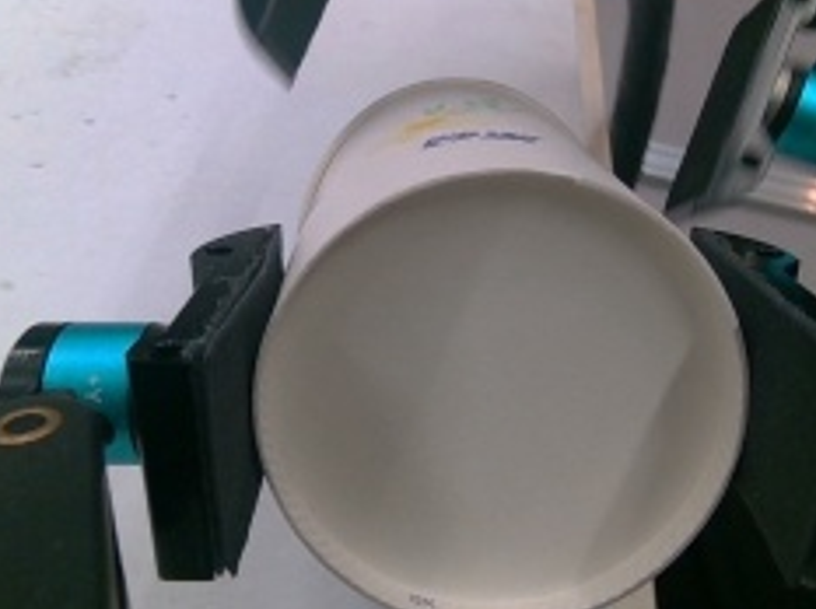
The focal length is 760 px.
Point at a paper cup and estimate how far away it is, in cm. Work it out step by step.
Position in the image: (502, 372)
Endpoints: (313, 552), (639, 205)
Size in pixels = √((639 − 313)² + (552 − 205)²) = 476 px
Actual size ≈ 5.2 cm
Distance = focal length × actual size ÷ size in pixels = 760 × 5.2 ÷ 476 = 8.3 cm
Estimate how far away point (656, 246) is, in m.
0.080
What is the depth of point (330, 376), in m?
0.082
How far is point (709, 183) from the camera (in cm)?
13.3
